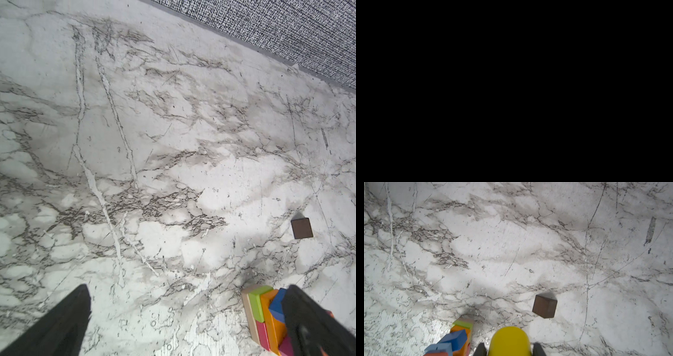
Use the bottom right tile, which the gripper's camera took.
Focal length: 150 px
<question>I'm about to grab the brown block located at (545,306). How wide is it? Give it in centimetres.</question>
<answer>3.7</answer>
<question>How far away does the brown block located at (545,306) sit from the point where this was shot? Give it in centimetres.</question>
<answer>23.8</answer>
